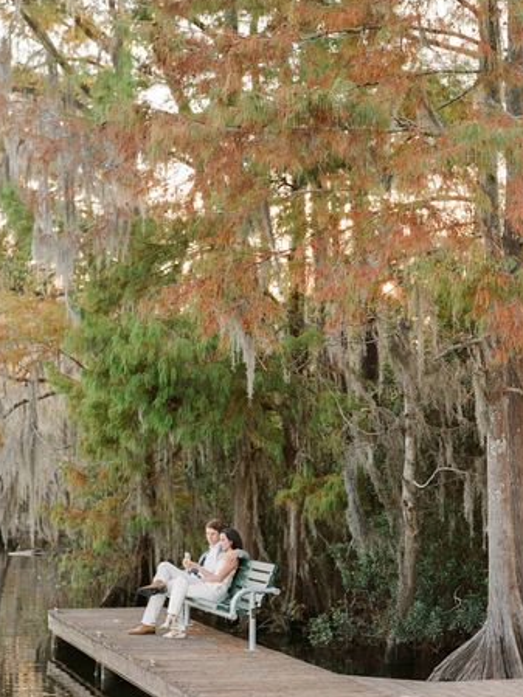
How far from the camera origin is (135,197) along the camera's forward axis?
47.5 ft

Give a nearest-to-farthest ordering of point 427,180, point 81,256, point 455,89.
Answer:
point 427,180
point 455,89
point 81,256

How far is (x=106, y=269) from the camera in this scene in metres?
16.4

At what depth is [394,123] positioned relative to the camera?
12358 millimetres

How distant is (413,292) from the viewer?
496 inches

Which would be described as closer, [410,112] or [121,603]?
[410,112]

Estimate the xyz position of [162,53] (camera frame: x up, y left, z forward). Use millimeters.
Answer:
(2796, 942, 13838)

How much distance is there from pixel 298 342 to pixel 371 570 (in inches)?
132

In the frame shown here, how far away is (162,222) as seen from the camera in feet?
51.4

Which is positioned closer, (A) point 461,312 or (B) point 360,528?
(A) point 461,312

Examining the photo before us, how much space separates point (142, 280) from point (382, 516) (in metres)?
4.31

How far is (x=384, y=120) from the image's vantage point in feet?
37.7

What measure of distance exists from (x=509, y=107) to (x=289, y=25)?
6.87 ft

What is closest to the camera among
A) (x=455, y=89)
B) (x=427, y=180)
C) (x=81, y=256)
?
(x=427, y=180)

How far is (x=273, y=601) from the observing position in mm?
18340

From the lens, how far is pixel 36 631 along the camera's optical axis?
17467mm

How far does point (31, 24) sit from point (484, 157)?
858cm

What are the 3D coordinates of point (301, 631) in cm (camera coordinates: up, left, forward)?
(-343, -49, 1785)

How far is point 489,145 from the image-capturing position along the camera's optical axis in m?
10.6

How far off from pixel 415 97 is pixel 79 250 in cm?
587

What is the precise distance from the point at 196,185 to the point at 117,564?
7726mm

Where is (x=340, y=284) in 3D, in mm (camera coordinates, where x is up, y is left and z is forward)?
(508, -631, 11687)
